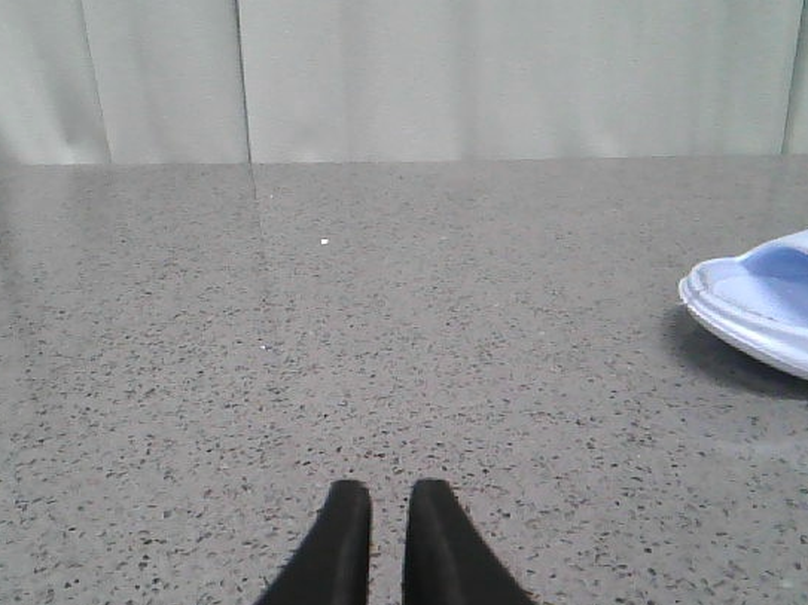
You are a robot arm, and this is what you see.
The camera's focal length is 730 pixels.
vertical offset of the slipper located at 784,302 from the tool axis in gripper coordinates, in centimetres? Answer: down by 2.8
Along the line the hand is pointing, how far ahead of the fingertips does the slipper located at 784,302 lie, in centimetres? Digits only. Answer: 19.2
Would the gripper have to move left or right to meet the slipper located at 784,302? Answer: right
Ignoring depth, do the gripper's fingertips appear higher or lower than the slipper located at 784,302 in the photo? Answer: lower
